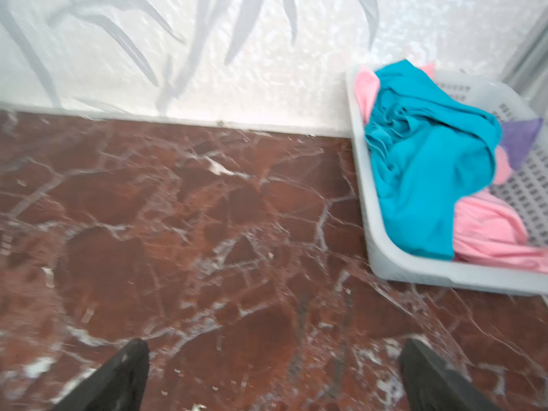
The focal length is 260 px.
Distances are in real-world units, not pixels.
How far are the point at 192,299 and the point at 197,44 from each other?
0.370 metres

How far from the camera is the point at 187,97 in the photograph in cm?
48.1

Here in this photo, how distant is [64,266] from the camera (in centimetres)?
30.5

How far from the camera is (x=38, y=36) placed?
0.416m

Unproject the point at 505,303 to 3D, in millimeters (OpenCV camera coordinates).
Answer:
(283, 112, 316)

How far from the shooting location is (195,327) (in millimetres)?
277

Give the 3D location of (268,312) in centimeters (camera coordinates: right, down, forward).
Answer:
(-0.6, 11.2, 29.1)

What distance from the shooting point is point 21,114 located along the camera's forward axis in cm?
45.9

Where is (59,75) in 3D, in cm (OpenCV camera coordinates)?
(-38.8, -22.1, 46.0)

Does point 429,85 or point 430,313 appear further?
point 429,85

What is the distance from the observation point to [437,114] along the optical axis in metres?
0.322

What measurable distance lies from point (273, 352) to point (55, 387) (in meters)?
0.205

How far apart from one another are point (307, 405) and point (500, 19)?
1.813 feet

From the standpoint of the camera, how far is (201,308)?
28.8 centimetres

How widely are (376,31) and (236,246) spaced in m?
0.374

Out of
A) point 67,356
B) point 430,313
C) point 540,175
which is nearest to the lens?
point 67,356

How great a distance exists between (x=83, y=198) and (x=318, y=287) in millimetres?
342

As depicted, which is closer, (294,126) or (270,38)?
(270,38)

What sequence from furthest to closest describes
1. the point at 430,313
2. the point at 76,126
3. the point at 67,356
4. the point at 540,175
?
the point at 76,126, the point at 540,175, the point at 430,313, the point at 67,356

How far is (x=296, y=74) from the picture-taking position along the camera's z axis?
44.8 cm

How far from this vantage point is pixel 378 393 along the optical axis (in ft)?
0.833

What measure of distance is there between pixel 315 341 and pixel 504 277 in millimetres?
180
